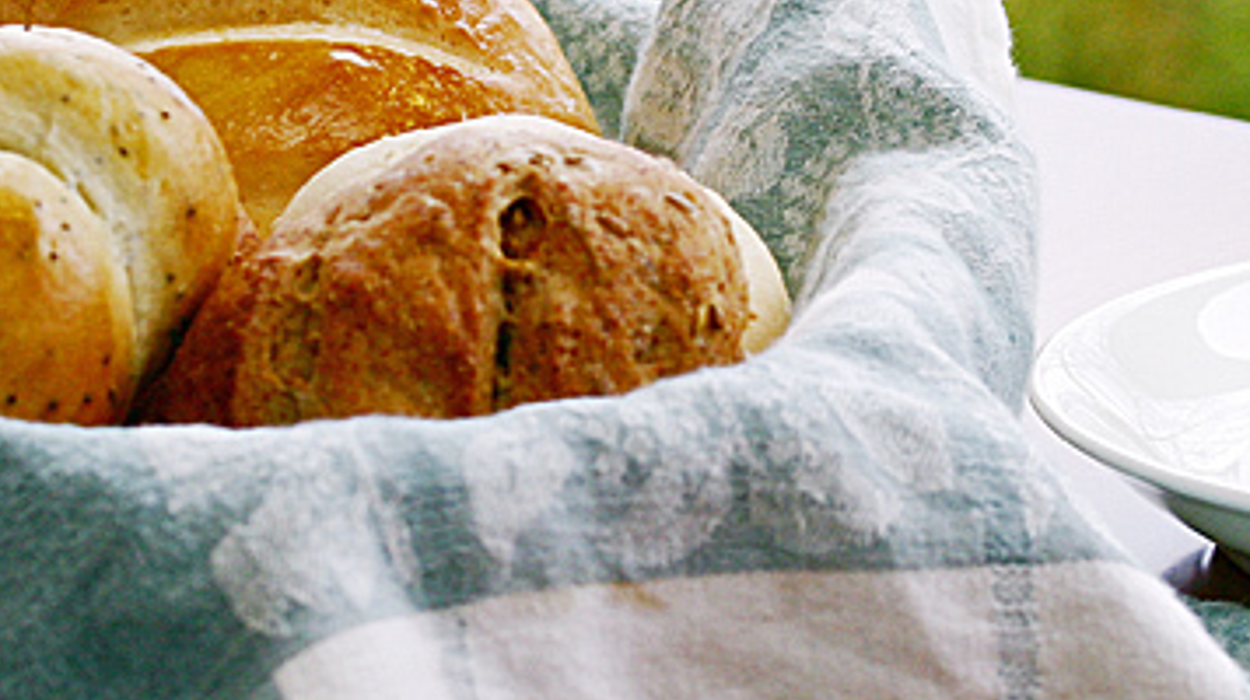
the crusty bread roll @ (477, 285) measured length ... 9 cm
depth of the crusty bread roll @ (477, 285) ... 51 cm
